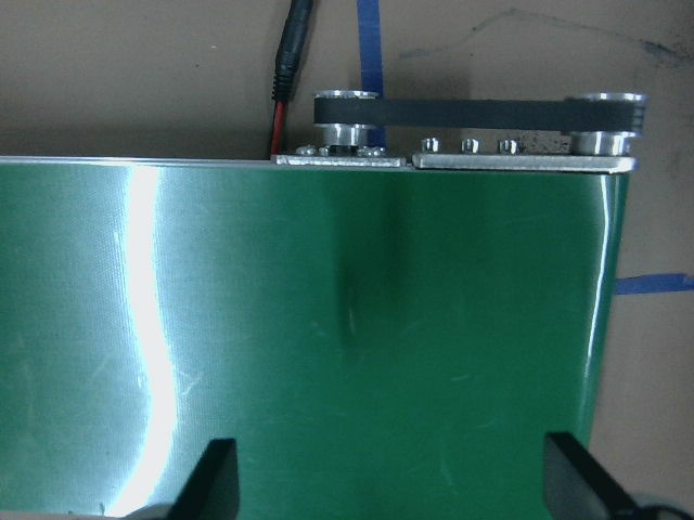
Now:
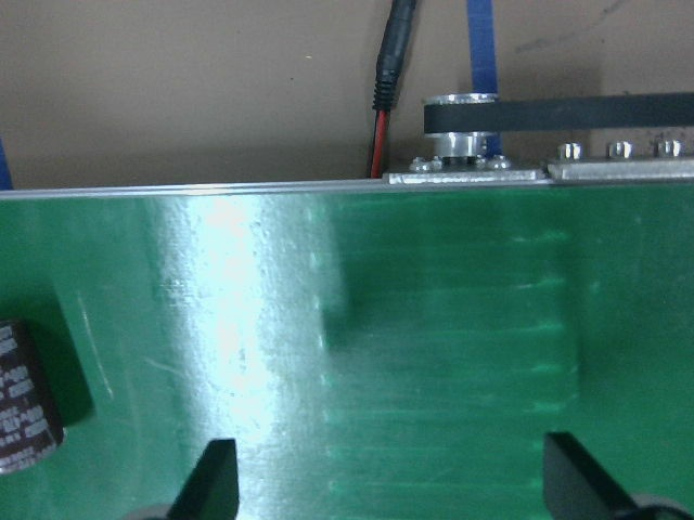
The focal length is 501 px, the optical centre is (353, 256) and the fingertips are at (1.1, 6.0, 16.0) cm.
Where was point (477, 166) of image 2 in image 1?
[358, 154]
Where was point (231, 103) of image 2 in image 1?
[138, 85]
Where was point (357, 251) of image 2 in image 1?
[247, 224]
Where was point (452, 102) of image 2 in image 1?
[337, 96]
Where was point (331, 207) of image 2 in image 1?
[223, 182]
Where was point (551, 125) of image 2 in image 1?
[420, 122]
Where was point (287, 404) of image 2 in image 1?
[190, 384]
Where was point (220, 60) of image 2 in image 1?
[128, 43]
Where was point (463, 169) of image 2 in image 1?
[343, 155]
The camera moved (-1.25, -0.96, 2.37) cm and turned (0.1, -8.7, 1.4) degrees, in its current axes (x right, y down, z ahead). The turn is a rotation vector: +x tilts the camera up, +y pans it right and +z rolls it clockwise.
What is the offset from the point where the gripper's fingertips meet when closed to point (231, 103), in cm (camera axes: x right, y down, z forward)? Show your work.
Same point in image 1: (138, 85)
Lens distortion: small, but the parallax is too slight for a reliable depth
Depth ≈ 23.0 cm
Right of the camera = (x - centre x) · depth / focal length = (231 - 353) · 23.0 / 501 = -5.6 cm
Down from the camera = (y - centre y) · depth / focal length = (103 - 256) · 23.0 / 501 = -7.0 cm
From the fingertips = (right, down, depth) - fingertips = (-5.6, -7.0, 23.0) - (1.1, 6.0, 16.0) = (-6.7, -13.0, 7.0) cm
Between the fingers? no
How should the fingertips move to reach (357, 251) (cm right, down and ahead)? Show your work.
Same point in image 1: (247, 224)
Lens distortion: small
Without the rotation = (247, 224) rotated by (-0.1, 8.7, -1.4) degrees = (324, 227)
Parallax in x = 324 - 357 = -33 px
Pixels from centre = 324 - 353 = -29 px
Depth = (focal length · move right - pixels from centre · move ahead) / parallax = (501 · (-1.25) - (-29) · 2.37) / (-33) = (-626.25 - (-68.73)) / (-33) = -557.52 / (-33) = 16.9 cm
Right of the camera = (x - centre x) · depth / focal length = (357 - 353) · 16.9 / 501 = 0.1 cm
Down from the camera = (y - centre y) · depth / focal length = (251 - 256) · 16.9 / 501 = -0.2 cm
From the fingertips = (right, down, depth) - fingertips = (0.1, -0.2, 16.9) - (1.1, 6.0, 16.0) = (-1.0, -6.2, 0.9) cm
Between the fingers? no
